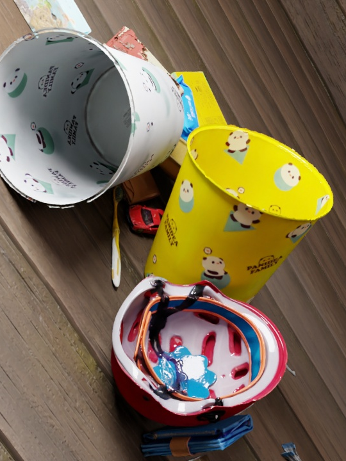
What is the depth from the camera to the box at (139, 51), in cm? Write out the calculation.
Opposite edges: (108, 40), (183, 91)
Physical size across the view ≈ 17.2 cm
Size in the image = √((183 - 108)² + (91 - 40)²) = 91 px
Focal length ≈ 590 px
Distance = focal length × physical size / size in the image = 590 × 17.2 / 91 = 111.5 cm
